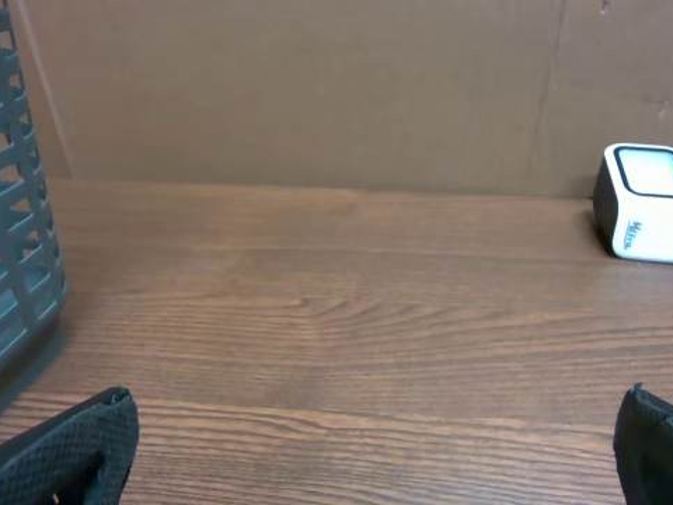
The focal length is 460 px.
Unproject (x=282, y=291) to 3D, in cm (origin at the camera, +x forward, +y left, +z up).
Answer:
(42.4, 4.9, -3.5)

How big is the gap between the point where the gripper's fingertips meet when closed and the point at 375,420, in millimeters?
214

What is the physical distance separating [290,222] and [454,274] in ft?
0.68

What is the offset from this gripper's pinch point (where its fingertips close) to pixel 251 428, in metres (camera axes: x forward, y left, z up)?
(0.198, 0.060, -0.078)

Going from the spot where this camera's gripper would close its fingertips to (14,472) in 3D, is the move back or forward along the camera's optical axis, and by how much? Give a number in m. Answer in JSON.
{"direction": "back", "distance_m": 0.026}

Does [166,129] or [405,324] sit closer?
[405,324]

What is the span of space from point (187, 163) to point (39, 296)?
0.38 metres

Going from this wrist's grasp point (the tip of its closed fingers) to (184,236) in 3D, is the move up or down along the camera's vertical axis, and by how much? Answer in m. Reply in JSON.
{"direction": "up", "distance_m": 0.052}

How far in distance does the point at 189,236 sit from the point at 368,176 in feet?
0.82

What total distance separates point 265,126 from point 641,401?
60.0cm

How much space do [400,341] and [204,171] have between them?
0.43 m

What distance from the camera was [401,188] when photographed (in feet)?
2.07

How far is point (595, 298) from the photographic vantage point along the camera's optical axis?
40.0 cm

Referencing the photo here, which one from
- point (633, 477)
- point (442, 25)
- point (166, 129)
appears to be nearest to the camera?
point (633, 477)

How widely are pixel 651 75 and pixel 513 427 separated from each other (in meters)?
0.48

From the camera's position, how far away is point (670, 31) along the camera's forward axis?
490 mm

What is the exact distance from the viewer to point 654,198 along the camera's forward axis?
43.4cm

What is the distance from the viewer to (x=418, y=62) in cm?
55.3

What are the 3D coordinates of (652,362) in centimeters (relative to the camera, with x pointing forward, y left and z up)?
(32.8, -24.2, -8.4)

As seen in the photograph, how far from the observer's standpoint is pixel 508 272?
17.35 inches

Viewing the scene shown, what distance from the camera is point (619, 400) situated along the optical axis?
29.9cm

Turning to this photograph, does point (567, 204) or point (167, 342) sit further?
point (567, 204)

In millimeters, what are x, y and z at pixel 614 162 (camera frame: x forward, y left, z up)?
(478, -307, 100)

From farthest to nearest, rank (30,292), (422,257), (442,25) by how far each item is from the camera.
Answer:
(442,25), (422,257), (30,292)

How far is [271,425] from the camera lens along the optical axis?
0.29m

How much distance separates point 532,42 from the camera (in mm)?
520
